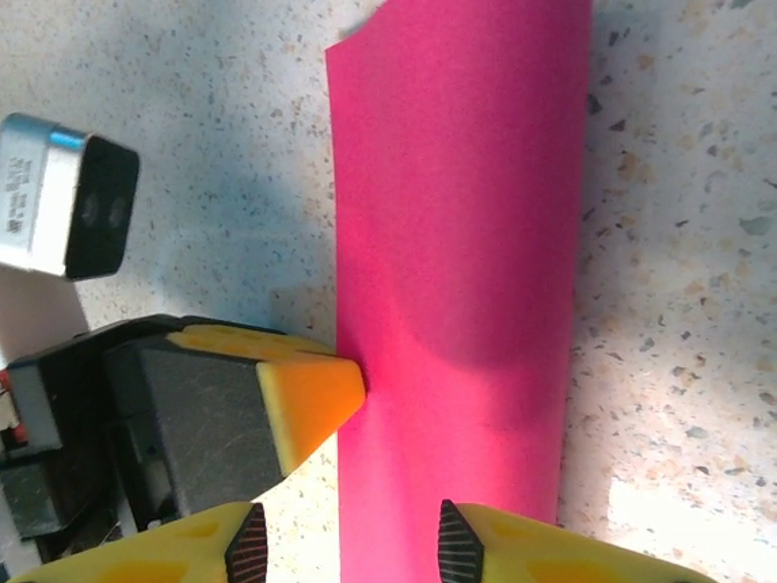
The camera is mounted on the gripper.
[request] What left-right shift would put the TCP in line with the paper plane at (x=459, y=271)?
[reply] About 2.5 cm to the right.
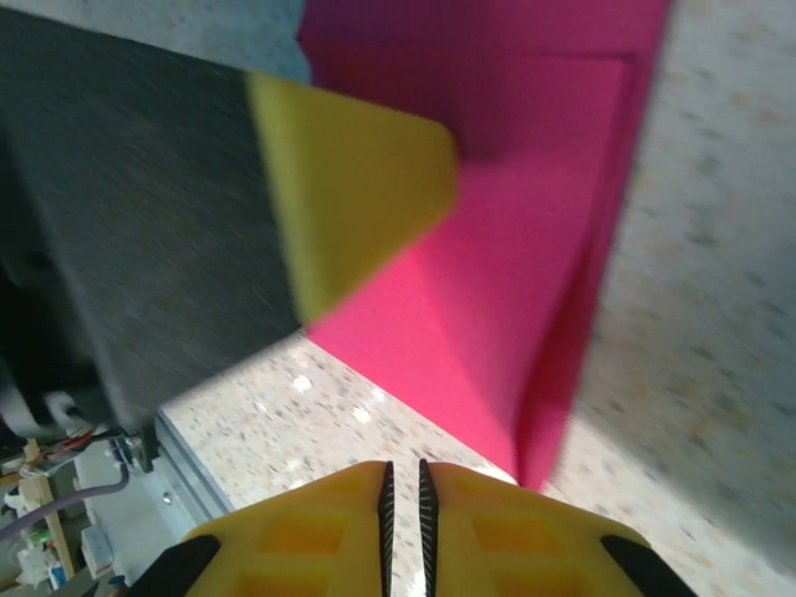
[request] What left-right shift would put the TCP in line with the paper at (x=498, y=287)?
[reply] About 2.0 cm to the right.
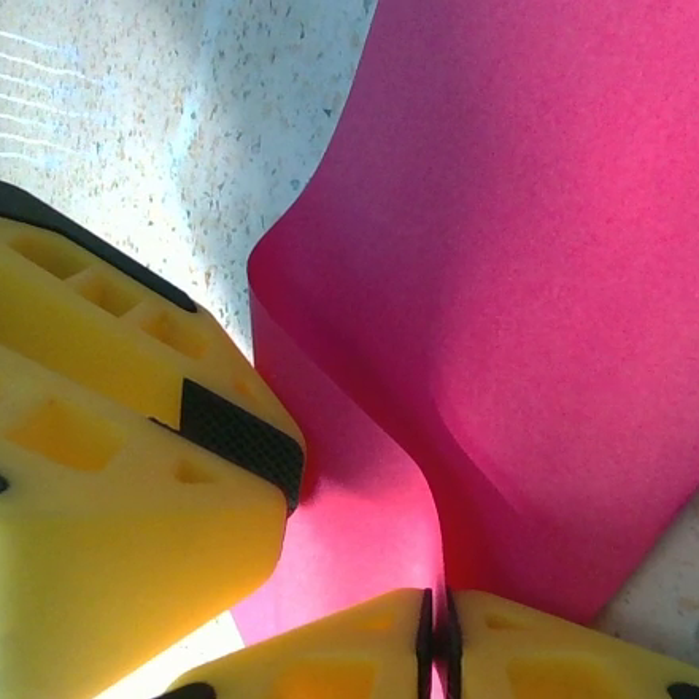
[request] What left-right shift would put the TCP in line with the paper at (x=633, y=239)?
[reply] About 2.4 cm to the right.
